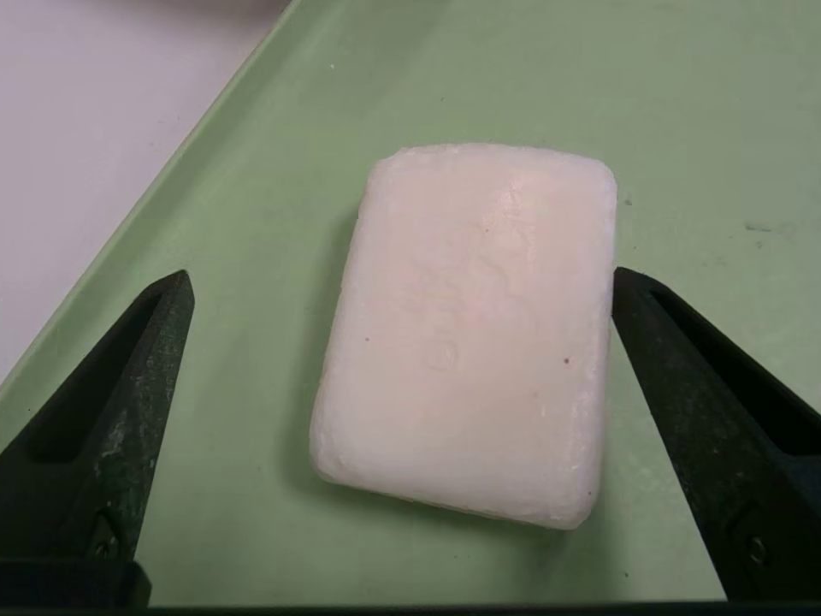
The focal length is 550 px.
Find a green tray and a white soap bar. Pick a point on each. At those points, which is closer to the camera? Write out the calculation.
Green tray: at (732, 99), depth ≈ 16.3 cm
White soap bar: at (458, 413), depth ≈ 10.9 cm
Comparison: 10.9 < 16.3
Closer to the camera: white soap bar
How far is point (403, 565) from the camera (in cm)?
13.1
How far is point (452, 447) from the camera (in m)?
0.108
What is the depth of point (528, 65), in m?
0.175
